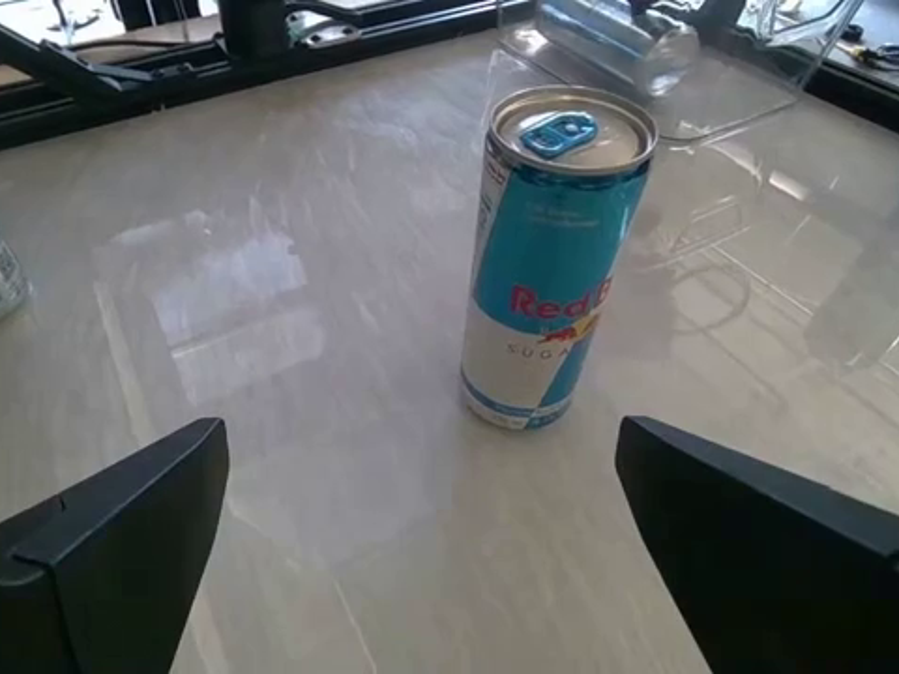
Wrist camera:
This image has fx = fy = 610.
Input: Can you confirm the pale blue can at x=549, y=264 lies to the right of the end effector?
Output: yes
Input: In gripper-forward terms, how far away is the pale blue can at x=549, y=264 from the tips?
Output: Approximately 99 millimeters.
